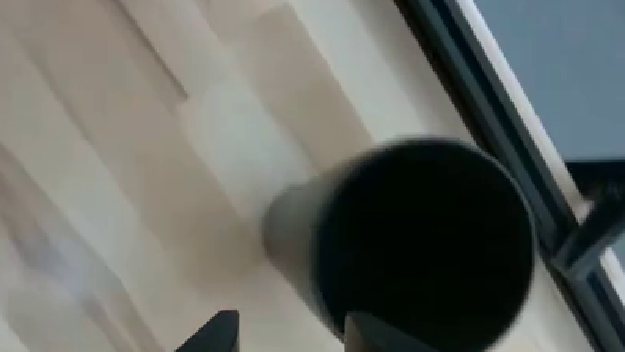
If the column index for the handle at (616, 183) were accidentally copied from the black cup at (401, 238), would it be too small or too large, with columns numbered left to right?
Too small.

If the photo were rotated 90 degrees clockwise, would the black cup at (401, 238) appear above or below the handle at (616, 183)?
Above.

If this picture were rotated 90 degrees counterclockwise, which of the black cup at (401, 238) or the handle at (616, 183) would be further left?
The handle.

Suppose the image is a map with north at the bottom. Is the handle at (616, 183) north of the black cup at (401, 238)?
No.

